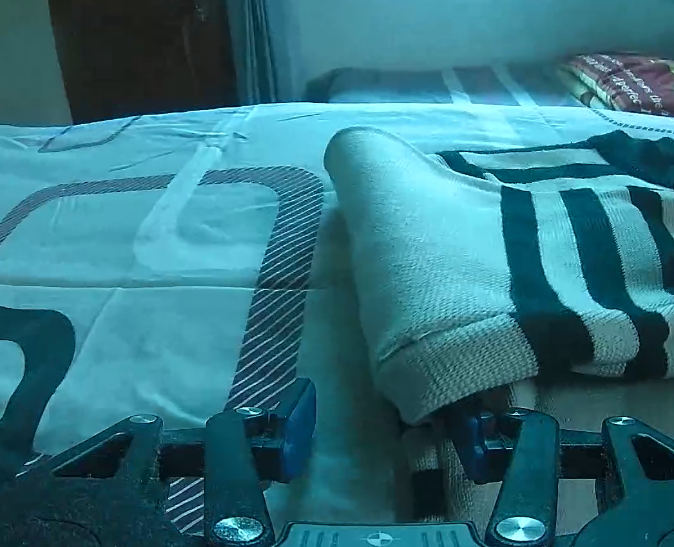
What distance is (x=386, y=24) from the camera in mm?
1612

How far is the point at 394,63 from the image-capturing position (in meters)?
1.693

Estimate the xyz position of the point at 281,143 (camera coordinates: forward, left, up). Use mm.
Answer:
(359, 44, 100)

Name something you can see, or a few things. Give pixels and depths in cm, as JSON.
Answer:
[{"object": "bedsheet", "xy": [109, 242], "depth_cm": 26.7}, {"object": "dark red folded blanket", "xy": [650, 85], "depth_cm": 110.4}, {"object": "cream knit sweater", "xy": [432, 268], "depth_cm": 16.5}]

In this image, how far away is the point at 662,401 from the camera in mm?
150

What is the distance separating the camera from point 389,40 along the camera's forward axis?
164.7 cm

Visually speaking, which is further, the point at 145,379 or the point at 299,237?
the point at 299,237

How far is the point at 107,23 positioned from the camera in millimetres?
1606

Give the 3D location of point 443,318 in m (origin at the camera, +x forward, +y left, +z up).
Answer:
(0.143, -0.032, -0.014)

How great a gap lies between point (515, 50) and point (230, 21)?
3.593 feet

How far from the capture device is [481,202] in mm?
223

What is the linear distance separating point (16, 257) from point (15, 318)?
69 millimetres

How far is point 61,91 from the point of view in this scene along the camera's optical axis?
1.769 meters

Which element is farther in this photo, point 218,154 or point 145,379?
point 218,154

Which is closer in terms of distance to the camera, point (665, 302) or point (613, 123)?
point (665, 302)

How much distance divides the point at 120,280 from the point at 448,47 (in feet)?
5.689

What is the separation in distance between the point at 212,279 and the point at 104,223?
0.367 ft

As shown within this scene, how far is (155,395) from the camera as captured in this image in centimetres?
17.6
